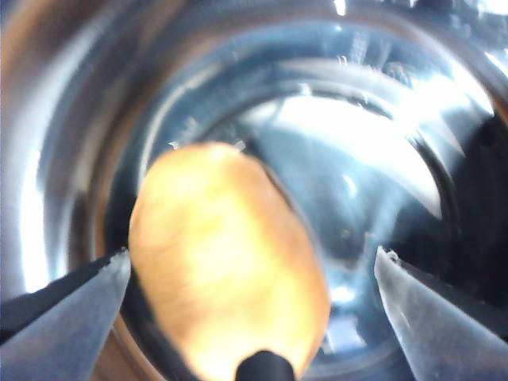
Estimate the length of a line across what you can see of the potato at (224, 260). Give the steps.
Actual span ≈ 6.4 cm
Opposite edges: (174, 150), (264, 348)
Apparent span = √((264 - 174)² + (348 - 150)²) = 217 px
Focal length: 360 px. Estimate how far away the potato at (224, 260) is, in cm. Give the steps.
Depth = focal length × actual span / apparent span = 360 × 6.4 / 217 = 10.6 cm
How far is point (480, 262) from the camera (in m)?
0.163
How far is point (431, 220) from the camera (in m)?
0.175
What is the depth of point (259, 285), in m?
0.099
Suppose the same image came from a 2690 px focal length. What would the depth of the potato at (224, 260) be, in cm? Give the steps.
Depth = focal length × actual span / apparent span = 2690 × 6.4 / 217 = 79.3 cm
